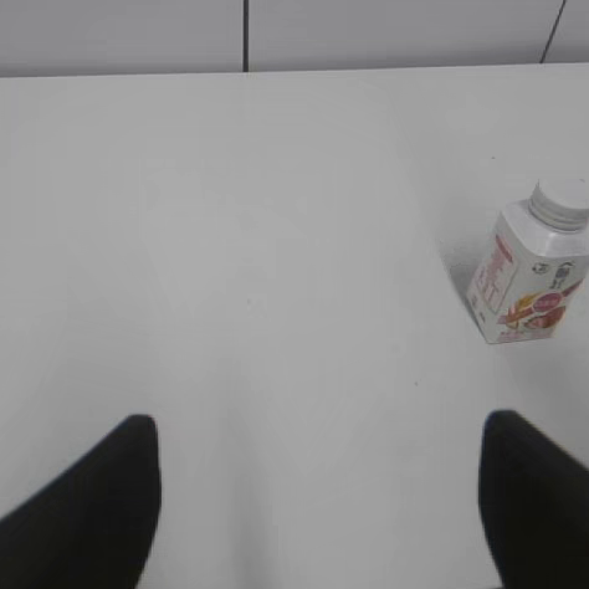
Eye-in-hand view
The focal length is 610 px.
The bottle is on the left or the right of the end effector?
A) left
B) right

B

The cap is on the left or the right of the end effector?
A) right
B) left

A

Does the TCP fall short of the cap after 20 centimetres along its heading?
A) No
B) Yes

B

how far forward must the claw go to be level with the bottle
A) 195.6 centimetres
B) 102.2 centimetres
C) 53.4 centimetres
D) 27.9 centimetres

D

